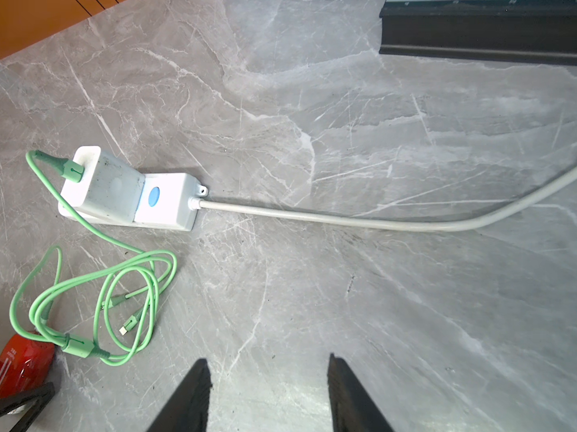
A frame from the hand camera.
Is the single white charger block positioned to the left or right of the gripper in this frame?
Left
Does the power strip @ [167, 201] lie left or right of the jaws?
Left
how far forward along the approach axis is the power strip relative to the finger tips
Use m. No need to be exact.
0.18 metres
